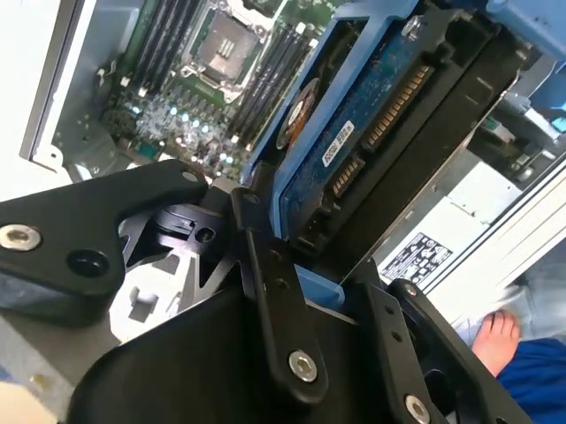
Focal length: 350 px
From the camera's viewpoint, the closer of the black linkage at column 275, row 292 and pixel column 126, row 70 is the black linkage at column 275, row 292.
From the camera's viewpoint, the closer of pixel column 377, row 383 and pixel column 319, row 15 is pixel column 377, row 383.
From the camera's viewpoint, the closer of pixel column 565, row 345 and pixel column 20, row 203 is pixel column 20, row 203.
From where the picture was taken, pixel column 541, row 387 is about 32.0 inches away.
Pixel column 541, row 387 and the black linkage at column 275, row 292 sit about 40.7 inches from each other.
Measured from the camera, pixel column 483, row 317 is 35.2 inches away.
